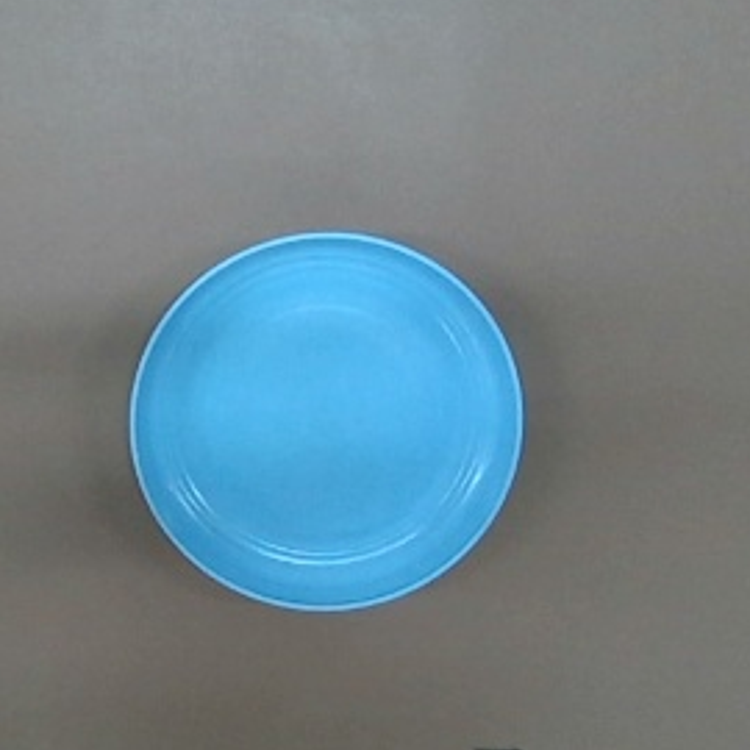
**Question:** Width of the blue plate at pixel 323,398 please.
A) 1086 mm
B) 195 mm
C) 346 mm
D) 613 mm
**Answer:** B

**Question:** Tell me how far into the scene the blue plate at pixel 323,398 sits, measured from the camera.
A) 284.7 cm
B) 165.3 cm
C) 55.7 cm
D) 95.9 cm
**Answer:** C

